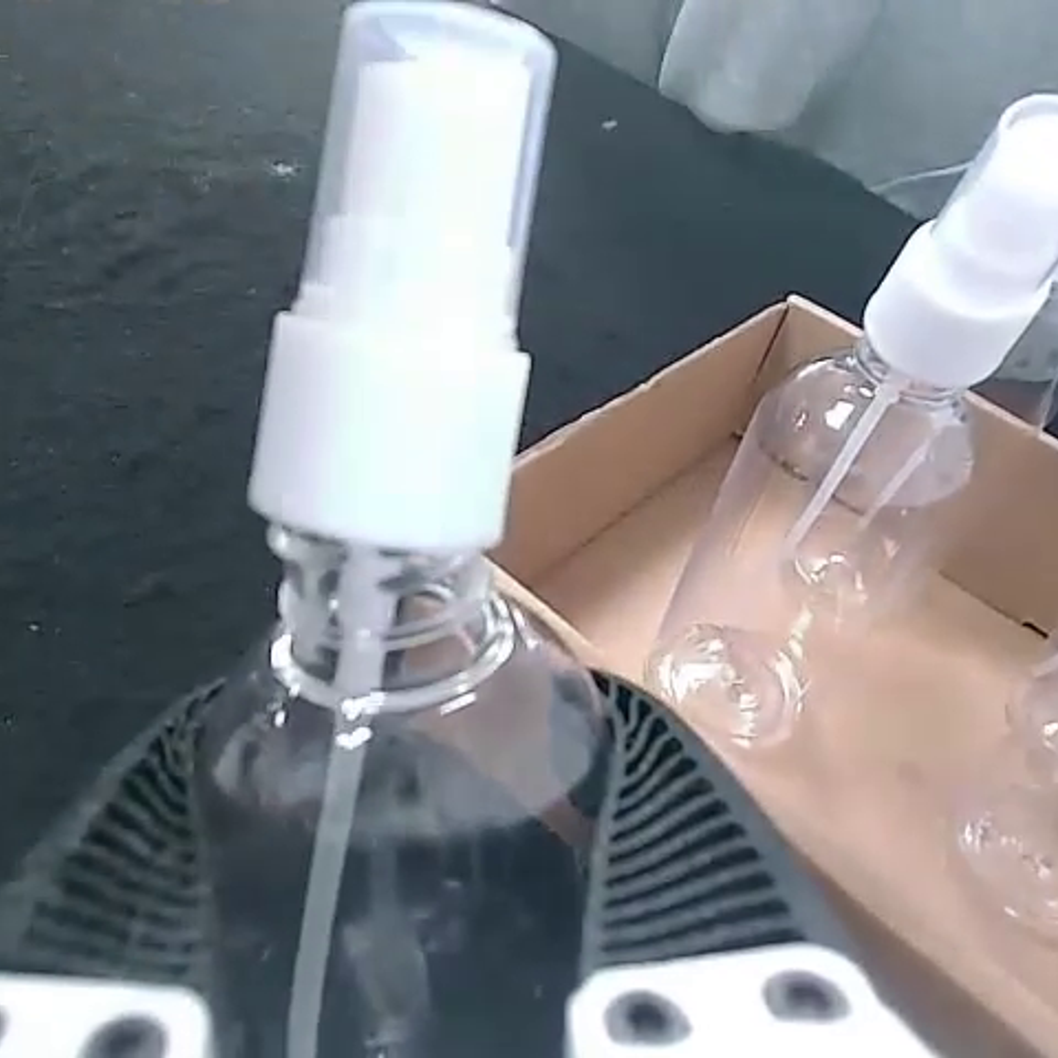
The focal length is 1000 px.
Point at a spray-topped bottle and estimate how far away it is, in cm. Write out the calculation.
Pixel: (832, 519)
Opposite edges: (797, 373), (973, 454)
Span in pixels = sqrt((973 - 797)^2 + (454 - 373)^2) = 194 px
Physical span: about 3.3 cm
Distance from the camera = focal length * physical span / span in pixels = 1000 * 3.3 / 194 = 17.0 cm
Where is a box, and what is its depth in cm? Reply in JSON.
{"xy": [611, 494], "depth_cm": 26.7}
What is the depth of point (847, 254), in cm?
38.4
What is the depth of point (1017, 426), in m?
0.236
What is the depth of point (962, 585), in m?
0.277
